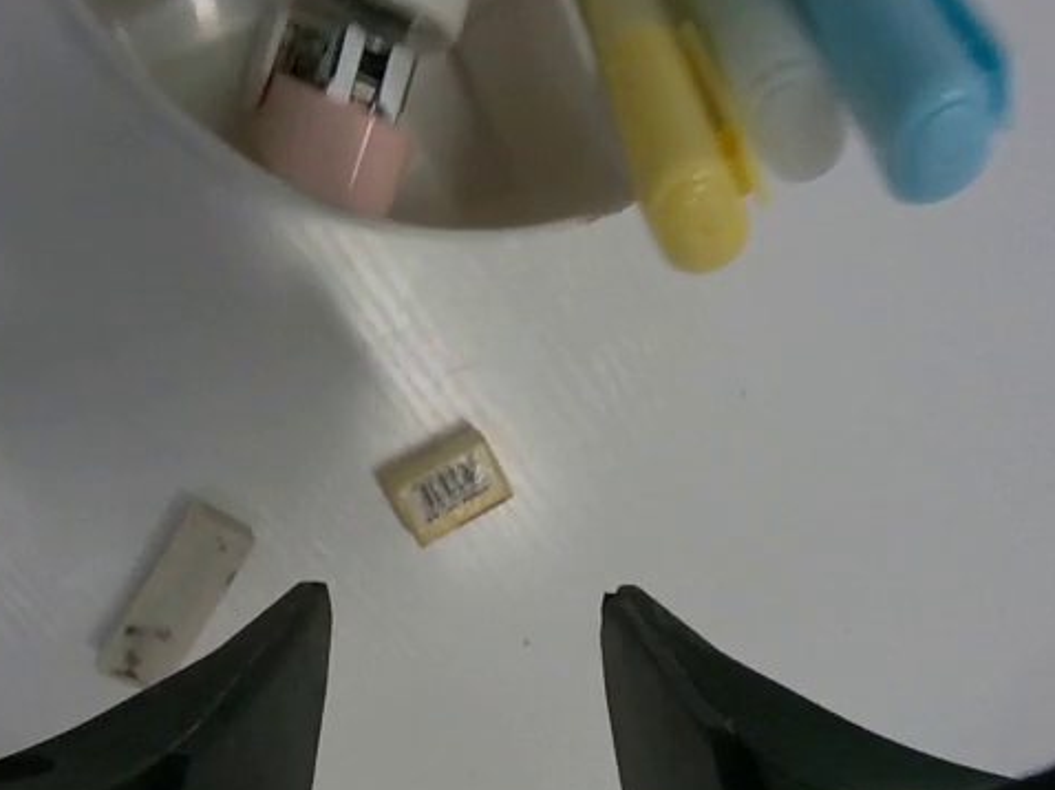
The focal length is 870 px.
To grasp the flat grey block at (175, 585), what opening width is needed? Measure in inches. roughly 0.8 in
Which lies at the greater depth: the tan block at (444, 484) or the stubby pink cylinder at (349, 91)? The tan block, by depth.
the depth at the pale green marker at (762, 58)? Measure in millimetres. 133 mm, roughly.
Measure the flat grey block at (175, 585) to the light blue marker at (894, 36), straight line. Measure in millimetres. About 208 mm apart.
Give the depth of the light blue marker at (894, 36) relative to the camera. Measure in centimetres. About 12.1 cm.
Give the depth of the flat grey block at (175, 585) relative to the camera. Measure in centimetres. Estimated at 24.0 cm.
